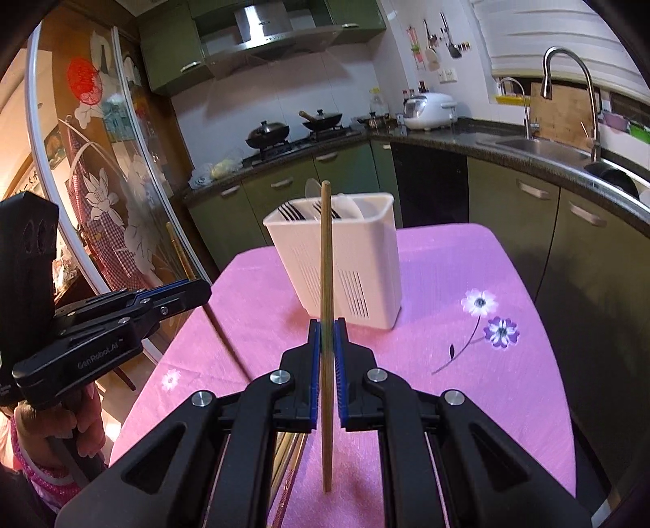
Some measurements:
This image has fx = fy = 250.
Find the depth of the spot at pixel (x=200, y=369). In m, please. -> 0.326 meters or so.
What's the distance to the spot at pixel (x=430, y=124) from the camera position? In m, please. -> 1.093 meters or so.
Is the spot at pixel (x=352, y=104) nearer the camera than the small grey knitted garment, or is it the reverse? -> No small grey knitted garment in view, so I can't say.
